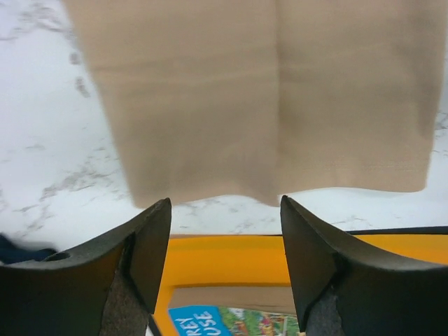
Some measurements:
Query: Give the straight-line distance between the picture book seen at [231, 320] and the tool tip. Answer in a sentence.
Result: It's 17.8 cm.
